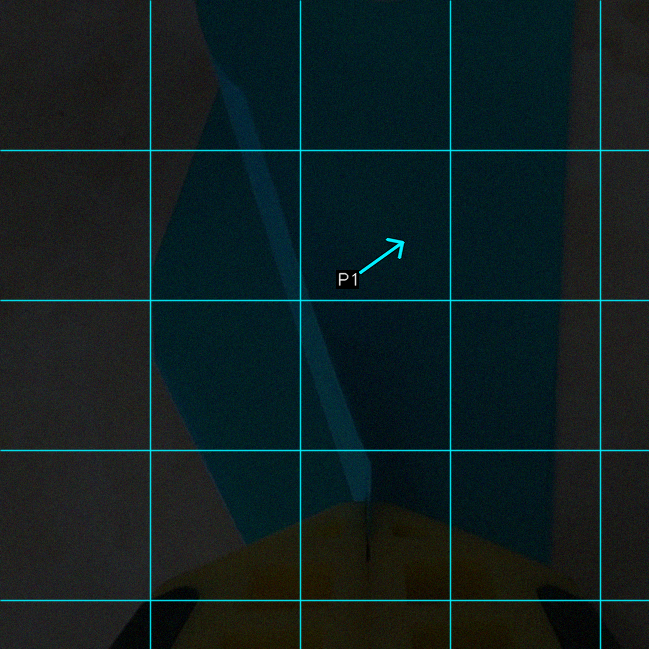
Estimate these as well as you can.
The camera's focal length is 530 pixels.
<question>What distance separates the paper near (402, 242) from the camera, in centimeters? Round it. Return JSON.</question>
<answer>{"answer_cm": 12}</answer>
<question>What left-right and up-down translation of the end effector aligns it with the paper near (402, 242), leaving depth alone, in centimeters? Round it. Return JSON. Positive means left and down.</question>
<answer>{"left_cm": -1, "down_cm": -4}</answer>
